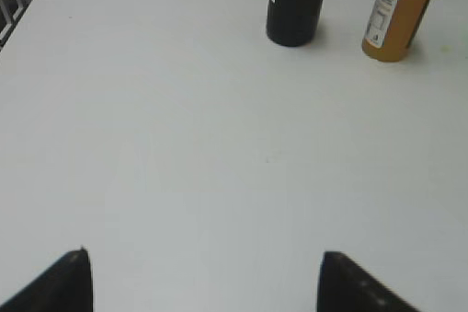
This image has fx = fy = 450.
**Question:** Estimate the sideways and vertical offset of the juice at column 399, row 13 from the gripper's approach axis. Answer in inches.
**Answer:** 8.1 right; 2.0 up

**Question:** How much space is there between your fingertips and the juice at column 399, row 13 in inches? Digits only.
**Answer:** 17.6

